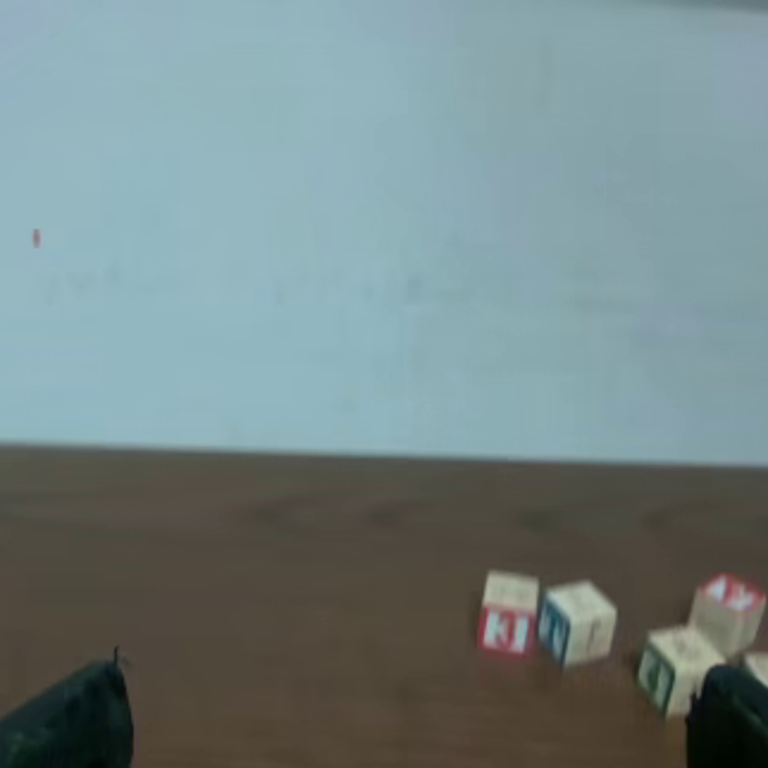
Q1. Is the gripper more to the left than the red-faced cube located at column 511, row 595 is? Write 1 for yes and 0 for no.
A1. 1

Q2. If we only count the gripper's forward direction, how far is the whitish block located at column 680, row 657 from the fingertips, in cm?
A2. 23.0 centimeters.

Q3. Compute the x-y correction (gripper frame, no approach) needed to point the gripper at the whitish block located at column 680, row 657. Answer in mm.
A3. Right: 135 millimeters, down: 203 millimeters.

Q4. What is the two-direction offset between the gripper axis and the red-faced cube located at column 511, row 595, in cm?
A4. Right: 5.4 centimeters, down: 19.8 centimeters.

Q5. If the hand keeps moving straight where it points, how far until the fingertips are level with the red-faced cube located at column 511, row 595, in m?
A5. 0.275 meters.

